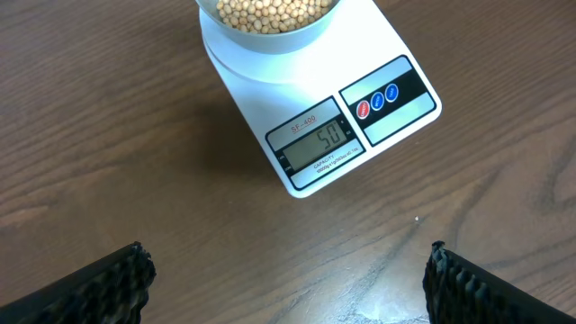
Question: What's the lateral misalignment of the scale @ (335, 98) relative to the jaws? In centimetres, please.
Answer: 3.8 centimeters to the right

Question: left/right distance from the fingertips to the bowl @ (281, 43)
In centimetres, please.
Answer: 0.6 centimeters to the left

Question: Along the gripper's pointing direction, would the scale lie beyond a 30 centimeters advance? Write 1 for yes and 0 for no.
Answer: 0

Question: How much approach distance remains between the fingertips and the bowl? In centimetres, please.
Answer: Roughly 15.1 centimeters

